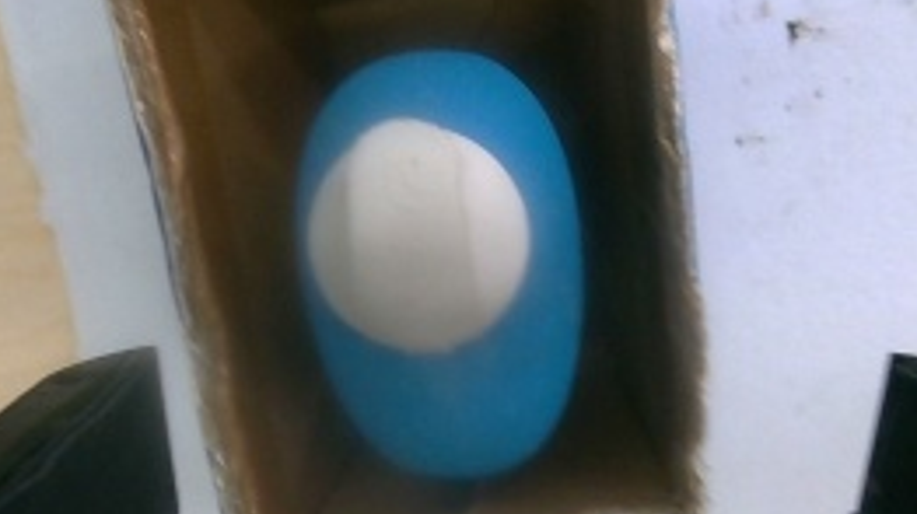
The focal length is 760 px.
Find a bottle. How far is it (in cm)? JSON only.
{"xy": [453, 389], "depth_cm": 13.6}
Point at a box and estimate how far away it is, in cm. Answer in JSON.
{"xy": [225, 368], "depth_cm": 15.7}
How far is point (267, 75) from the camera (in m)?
0.212
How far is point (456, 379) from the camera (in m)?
0.134
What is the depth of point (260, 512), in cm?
16.3
